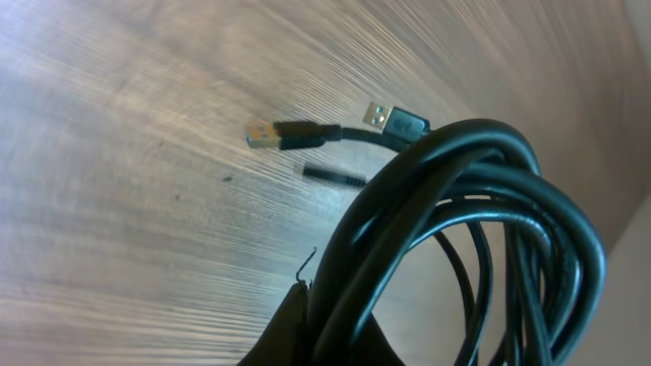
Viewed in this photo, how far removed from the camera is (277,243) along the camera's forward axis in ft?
0.95

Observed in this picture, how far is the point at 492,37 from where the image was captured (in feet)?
1.07

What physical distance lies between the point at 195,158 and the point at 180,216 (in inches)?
1.78

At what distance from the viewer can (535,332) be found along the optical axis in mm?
109

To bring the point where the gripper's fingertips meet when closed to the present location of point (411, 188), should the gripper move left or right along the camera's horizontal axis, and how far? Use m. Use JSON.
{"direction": "right", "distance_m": 0.021}

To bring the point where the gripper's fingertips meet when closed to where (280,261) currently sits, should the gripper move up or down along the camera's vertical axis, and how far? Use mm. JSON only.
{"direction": "down", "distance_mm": 36}

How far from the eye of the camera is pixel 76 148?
0.20 m

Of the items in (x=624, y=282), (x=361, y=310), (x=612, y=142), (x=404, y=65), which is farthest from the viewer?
(x=624, y=282)

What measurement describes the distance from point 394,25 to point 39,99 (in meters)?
0.25

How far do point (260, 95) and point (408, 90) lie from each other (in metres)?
0.14

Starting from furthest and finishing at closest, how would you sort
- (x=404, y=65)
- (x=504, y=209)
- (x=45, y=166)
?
(x=404, y=65), (x=45, y=166), (x=504, y=209)

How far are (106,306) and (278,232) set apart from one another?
13.6 cm

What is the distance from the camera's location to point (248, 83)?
0.759ft

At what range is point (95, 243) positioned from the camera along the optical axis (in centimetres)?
21.9

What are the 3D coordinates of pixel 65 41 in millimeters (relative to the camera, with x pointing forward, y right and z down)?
(177, -142, -78)

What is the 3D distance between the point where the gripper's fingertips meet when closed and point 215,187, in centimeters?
17.4

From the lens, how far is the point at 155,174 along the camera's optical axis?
0.729 ft

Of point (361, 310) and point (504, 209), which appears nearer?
point (361, 310)

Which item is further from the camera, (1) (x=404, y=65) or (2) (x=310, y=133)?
(1) (x=404, y=65)

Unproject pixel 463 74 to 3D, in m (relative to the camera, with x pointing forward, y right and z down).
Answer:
(0.326, 0.136, -0.109)

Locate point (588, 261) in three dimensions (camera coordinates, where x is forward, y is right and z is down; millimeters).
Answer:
(96, 77, 23)

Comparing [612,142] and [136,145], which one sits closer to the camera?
[136,145]

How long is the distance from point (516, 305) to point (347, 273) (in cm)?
8.0

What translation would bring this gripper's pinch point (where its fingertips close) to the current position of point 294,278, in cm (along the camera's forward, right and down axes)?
(21.7, -2.9, 5.5)

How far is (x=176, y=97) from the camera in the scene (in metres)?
0.21

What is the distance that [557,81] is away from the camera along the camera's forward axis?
1.336ft

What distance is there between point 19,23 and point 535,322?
26.6 centimetres
